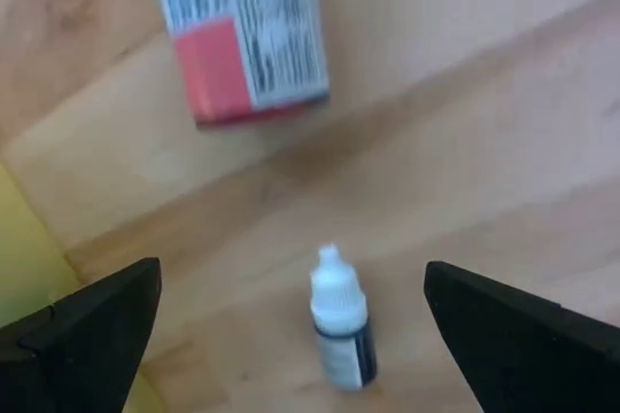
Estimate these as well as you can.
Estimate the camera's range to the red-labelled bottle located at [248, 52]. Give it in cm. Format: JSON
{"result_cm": 7.5}
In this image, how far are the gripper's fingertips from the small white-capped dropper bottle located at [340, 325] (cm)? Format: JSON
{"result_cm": 2.4}
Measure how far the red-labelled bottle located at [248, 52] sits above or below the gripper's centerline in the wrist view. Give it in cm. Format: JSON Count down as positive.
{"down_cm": -6.0}
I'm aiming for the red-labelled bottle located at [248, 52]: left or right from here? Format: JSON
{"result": "left"}
